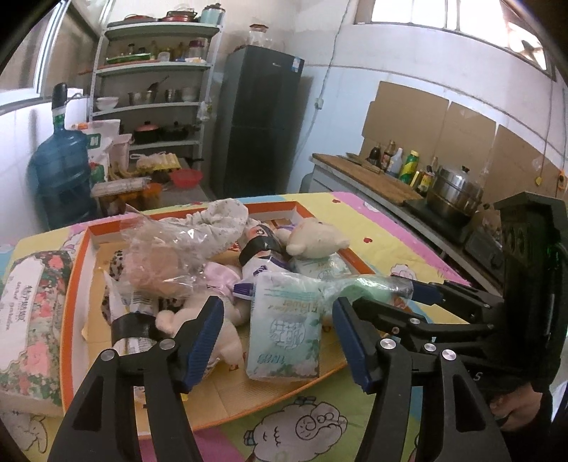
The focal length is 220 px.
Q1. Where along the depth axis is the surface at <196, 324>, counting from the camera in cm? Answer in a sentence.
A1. Measured from the camera, the surface at <196, 324> is 9.0 centimeters away.

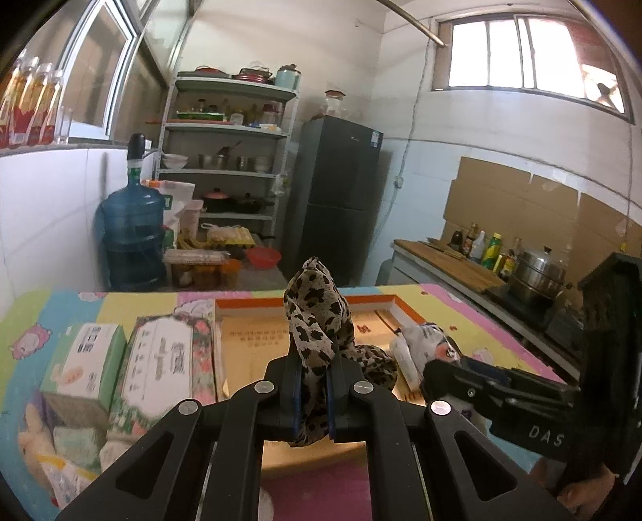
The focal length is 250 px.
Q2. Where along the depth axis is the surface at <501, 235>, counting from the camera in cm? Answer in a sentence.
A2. Measured from the camera, the surface at <501, 235> is 115.7 centimeters away.

